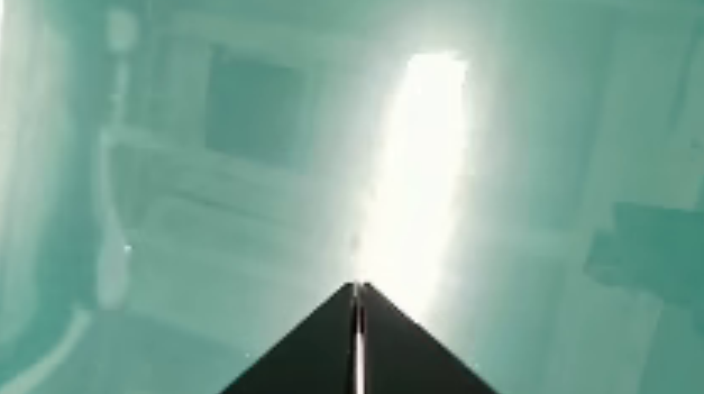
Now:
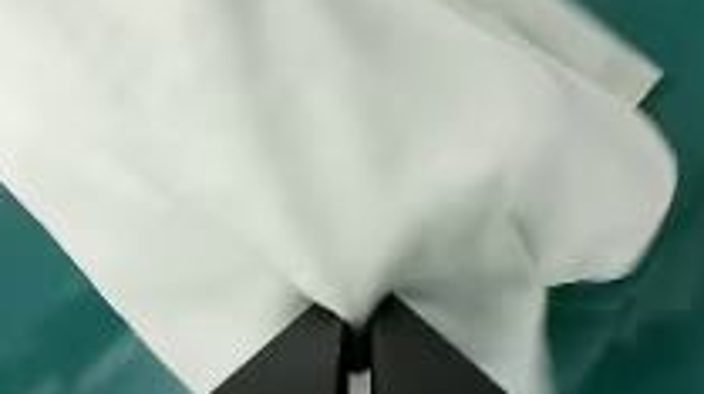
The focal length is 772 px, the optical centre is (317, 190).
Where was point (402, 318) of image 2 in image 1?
on the gripper
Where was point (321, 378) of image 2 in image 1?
on the gripper
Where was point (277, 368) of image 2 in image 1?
on the gripper
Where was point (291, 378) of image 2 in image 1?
on the gripper
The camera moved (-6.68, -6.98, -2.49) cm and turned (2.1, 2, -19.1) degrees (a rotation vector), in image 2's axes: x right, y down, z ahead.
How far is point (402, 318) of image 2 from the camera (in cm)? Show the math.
Same point in image 1: it moves with the camera, so can't triangulate
Estimated depth ~ 14.6 cm
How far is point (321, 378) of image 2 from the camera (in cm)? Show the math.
Same point in image 1: it moves with the camera, so can't triangulate
Estimated depth ~ 11.9 cm
